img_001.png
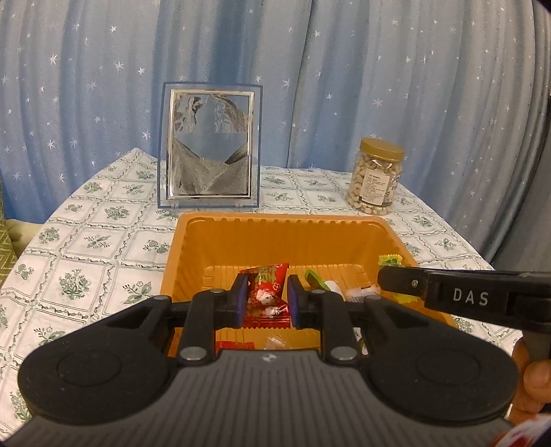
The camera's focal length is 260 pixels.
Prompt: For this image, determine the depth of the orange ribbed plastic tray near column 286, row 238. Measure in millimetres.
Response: 319

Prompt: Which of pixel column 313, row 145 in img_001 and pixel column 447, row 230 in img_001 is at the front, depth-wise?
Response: pixel column 447, row 230 in img_001

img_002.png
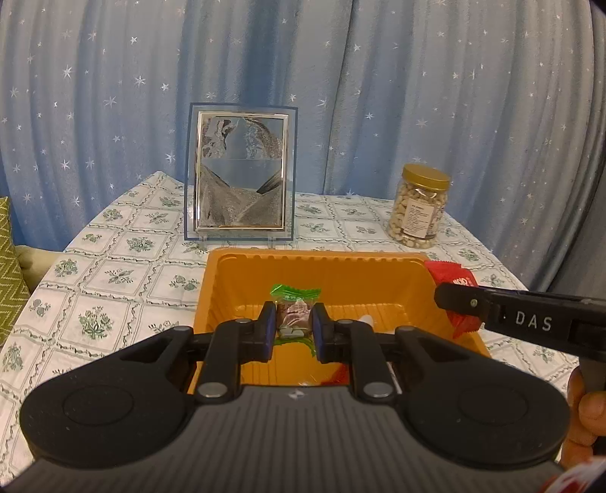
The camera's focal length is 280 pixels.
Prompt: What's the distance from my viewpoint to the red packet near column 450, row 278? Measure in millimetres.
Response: 183

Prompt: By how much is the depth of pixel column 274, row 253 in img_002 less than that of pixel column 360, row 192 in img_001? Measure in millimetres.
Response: 176

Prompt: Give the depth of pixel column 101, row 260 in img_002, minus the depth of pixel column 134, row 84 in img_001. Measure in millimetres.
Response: -183

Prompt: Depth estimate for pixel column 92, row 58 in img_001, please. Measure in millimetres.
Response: 473

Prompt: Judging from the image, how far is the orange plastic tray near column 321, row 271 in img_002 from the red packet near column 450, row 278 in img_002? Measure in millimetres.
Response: 166

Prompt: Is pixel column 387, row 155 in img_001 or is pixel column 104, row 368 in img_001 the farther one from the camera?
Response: pixel column 387, row 155 in img_001

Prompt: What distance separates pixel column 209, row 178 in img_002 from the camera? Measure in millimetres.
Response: 415

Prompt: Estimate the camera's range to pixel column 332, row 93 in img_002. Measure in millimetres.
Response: 592

